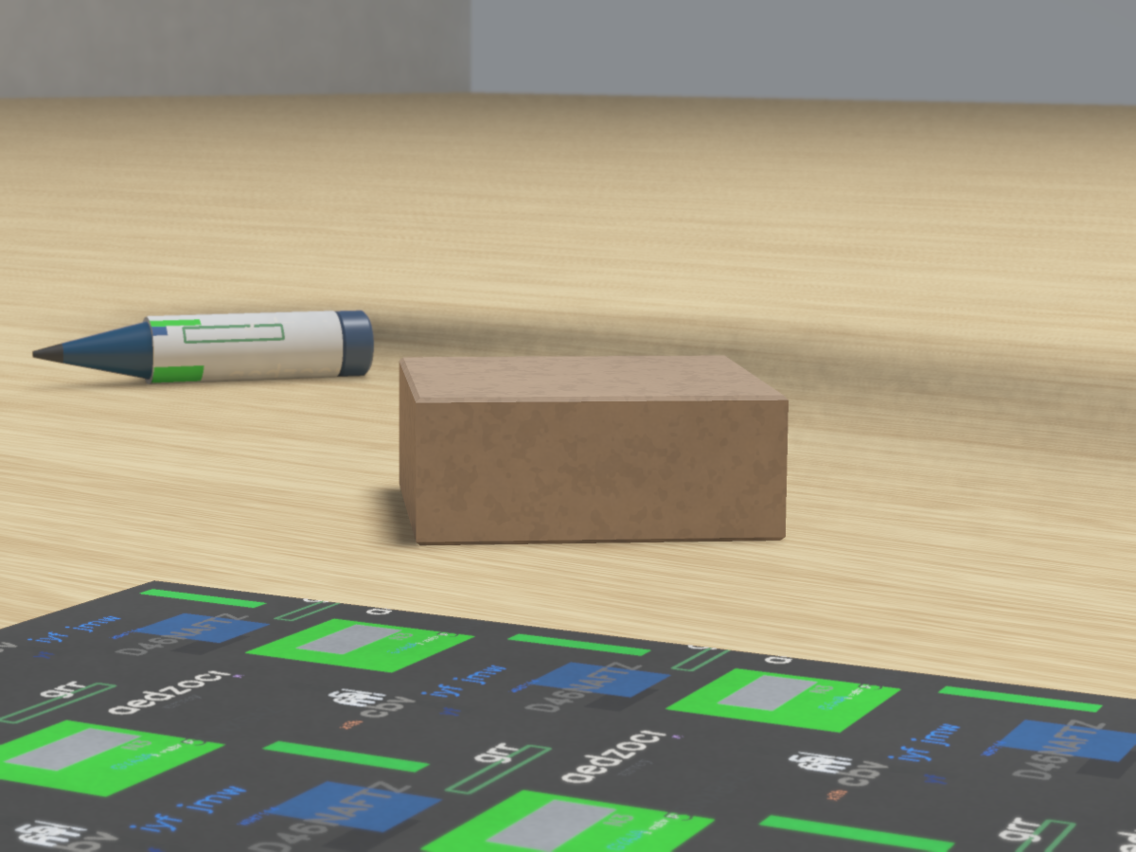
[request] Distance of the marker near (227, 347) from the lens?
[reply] 649mm
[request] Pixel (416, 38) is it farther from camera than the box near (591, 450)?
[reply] yes
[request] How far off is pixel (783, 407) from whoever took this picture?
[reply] 444mm
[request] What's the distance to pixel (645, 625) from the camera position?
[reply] 381mm
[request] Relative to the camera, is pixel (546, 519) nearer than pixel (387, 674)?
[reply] no
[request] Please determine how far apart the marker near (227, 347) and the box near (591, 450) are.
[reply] 229mm
